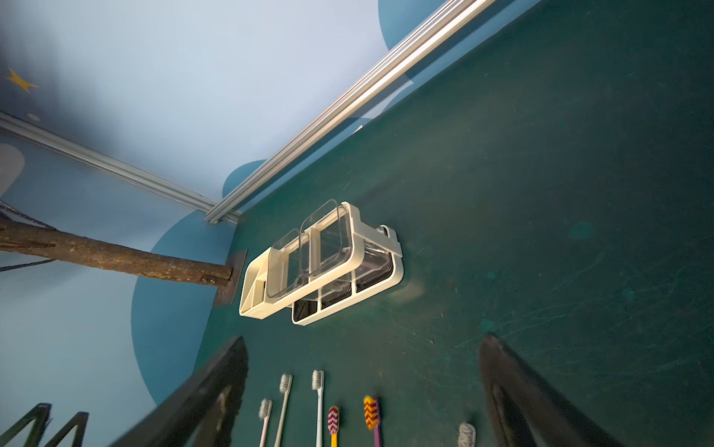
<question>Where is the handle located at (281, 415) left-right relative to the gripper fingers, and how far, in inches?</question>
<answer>left: 4.8 inches</answer>
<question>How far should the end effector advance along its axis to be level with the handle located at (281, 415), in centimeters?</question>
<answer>15.1 centimeters</answer>
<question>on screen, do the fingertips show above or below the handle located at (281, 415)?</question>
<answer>above</answer>
